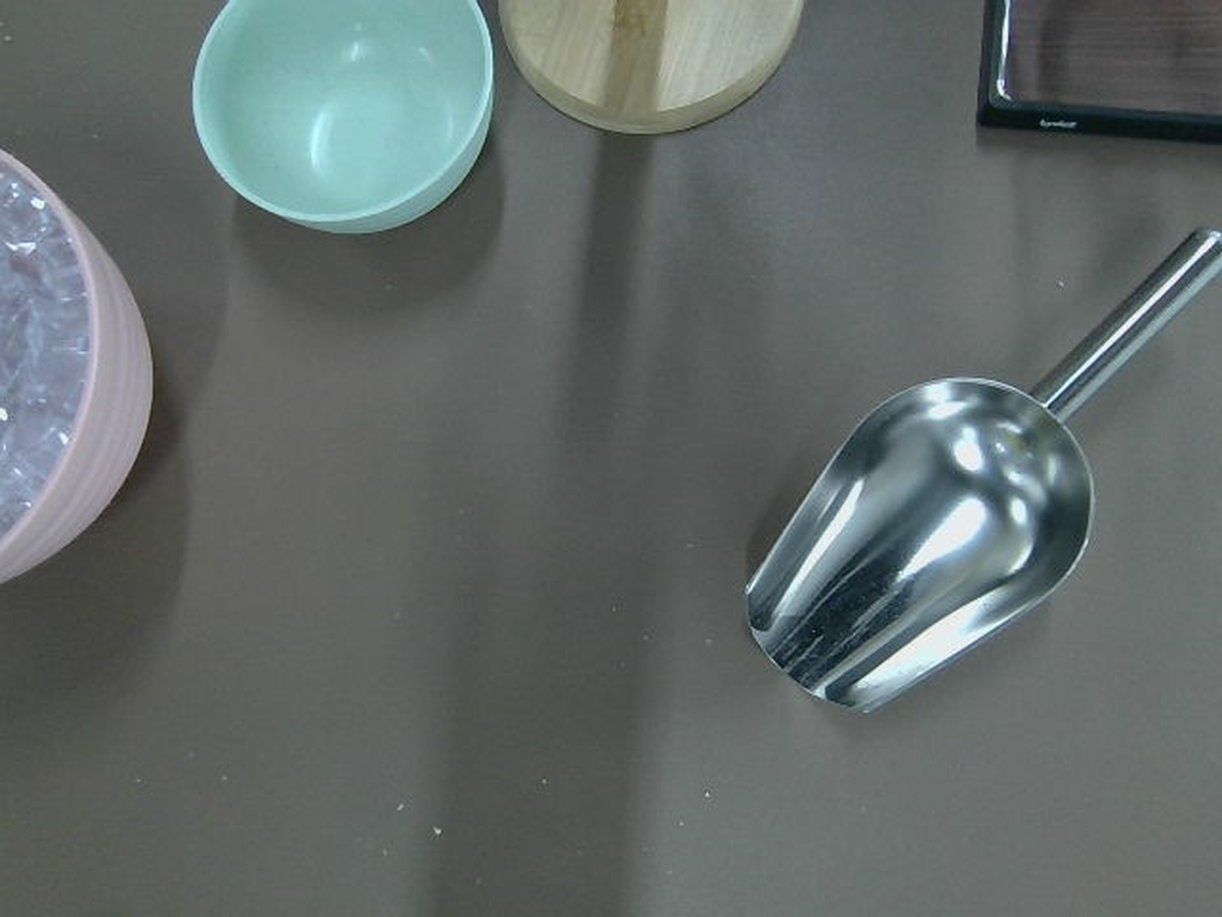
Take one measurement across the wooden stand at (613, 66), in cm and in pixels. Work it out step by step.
Real size ~ 12.5 cm
Opposite edges: (518, 66), (778, 66)
Apparent size = 778 - 518 = 260 px
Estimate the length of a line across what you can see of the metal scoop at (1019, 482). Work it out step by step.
Real size ~ 8.5 cm
Opposite edges: (950, 379), (1074, 565)
Apparent size = sqrt((1074 - 950)**2 + (565 - 379)**2) = 224 px
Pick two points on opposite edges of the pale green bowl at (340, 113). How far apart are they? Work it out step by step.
Real size ~ 13.0 cm
Opposite edges: (195, 116), (489, 116)
Apparent size = 489 - 195 = 294 px
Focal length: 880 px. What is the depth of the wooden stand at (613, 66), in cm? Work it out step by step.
Distance = focal length * real size / apparent size = 880 * 12.5 / 260 = 42.3 cm
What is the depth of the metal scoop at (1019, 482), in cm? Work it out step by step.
Distance = focal length * real size / apparent size = 880 * 8.5 / 224 = 33.4 cm
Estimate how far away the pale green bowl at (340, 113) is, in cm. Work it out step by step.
Distance = focal length * real size / apparent size = 880 * 13.0 / 294 = 38.9 cm
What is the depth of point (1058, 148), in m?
0.405
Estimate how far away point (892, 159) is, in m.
0.412
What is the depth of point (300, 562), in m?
0.409
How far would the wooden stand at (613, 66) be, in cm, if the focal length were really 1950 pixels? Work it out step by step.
Distance = focal length * real size / apparent size = 1950 * 12.5 / 260 = 93.8 cm
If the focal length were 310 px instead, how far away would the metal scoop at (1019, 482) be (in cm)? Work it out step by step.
Distance = focal length * real size / apparent size = 310 * 8.5 / 224 = 11.8 cm
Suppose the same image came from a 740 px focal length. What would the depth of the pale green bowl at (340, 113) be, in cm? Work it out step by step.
Distance = focal length * real size / apparent size = 740 * 13.0 / 294 = 32.7 cm
